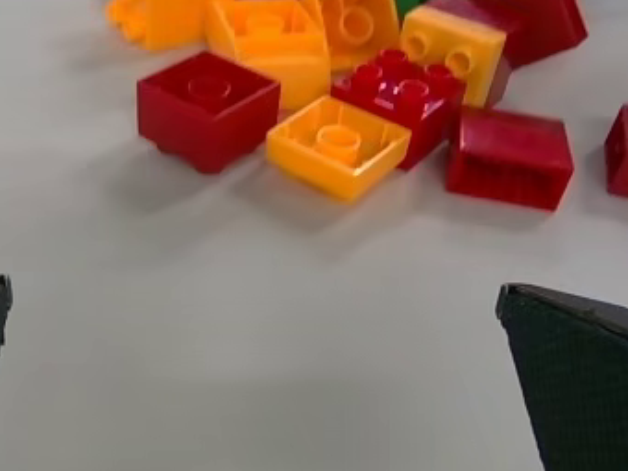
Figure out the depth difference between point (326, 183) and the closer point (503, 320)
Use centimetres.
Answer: Roughly 10.2 cm
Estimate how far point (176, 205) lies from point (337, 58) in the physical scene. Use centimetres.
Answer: Roughly 8.6 cm
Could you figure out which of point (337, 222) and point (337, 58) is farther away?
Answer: Point (337, 58)
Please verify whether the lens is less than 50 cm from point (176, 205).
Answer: Yep
